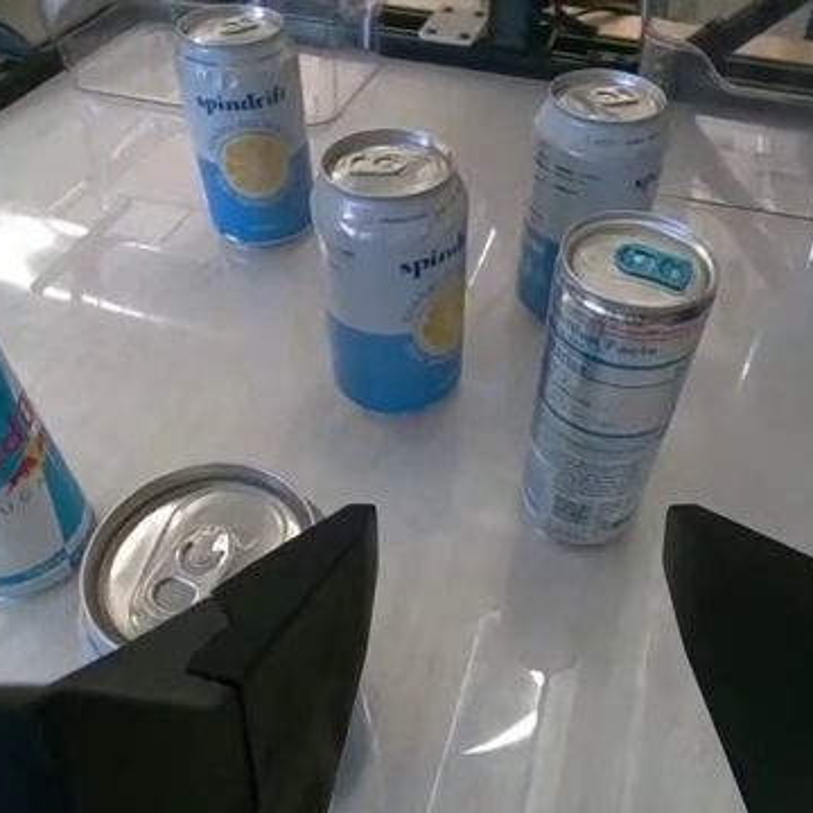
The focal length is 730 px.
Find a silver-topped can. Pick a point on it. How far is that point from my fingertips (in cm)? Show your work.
Where the fingertips would meet: pixel (534, 540), depth ≈ 11.0 cm
Silver-topped can: pixel (599, 143), depth ≈ 33.0 cm
Ahead = object depth - fingertip depth = 33.0 - 11.0 = 22.0 cm
Right of the fingertips ≈ 5.0 cm
Down from the fingertips ≈ -14.1 cm
Straight-line distance = sqrt(ahead^2 + right^2 + down^2) = sqrt(22.0^2 + 5.0^2 + (-14.1)^2) = 26.6 cm
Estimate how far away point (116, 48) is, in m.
0.650
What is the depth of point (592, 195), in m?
0.347
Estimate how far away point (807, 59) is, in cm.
60.7
